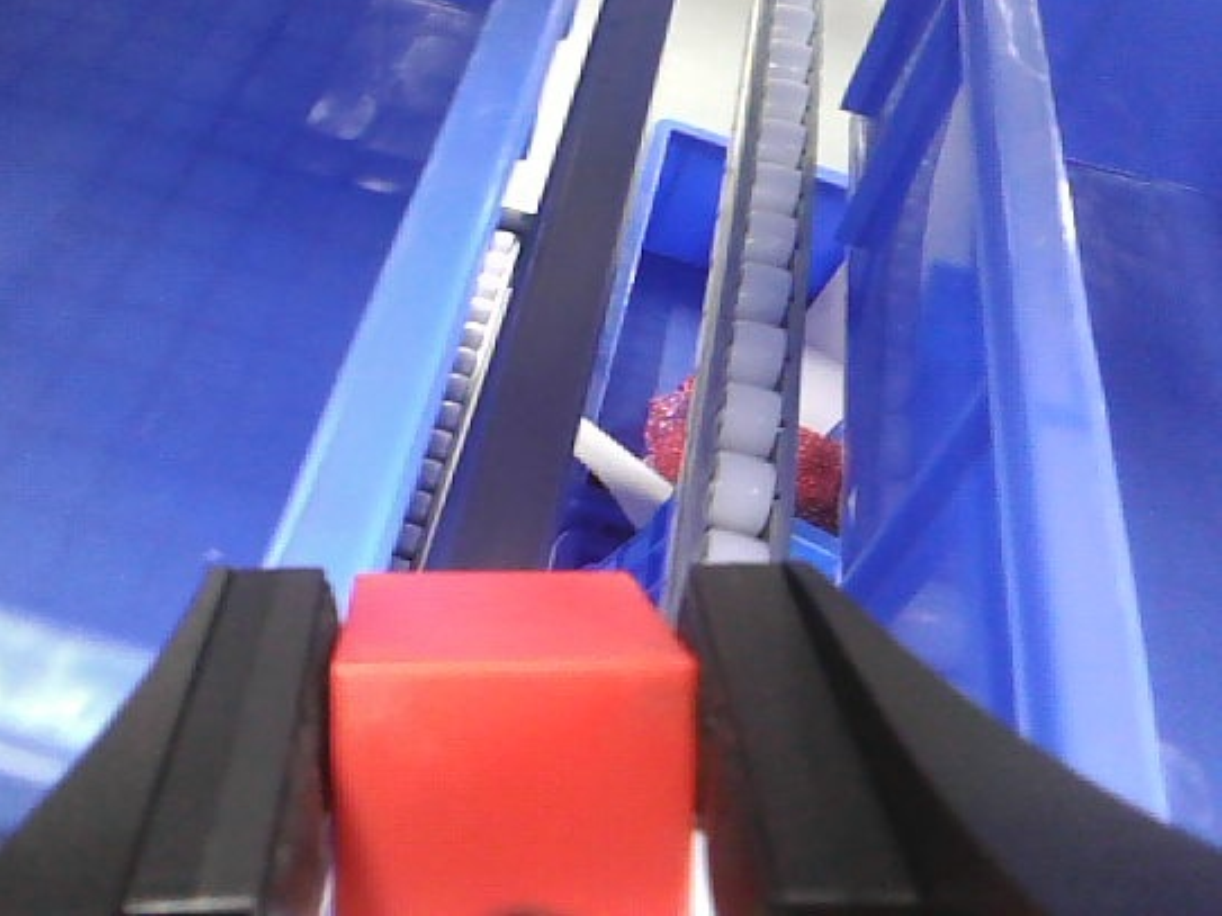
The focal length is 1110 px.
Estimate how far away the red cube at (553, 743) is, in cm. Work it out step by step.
Physical size ≈ 3.1 cm
Opposite edges: (334, 743), (694, 743)
Apparent size = 694 - 334 = 360 px
Depth = focal length * physical size / apparent size = 1110 * 3.1 / 360 = 9.6 cm
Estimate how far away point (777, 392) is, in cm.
47.0
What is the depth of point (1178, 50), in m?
0.525
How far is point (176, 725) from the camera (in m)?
0.086
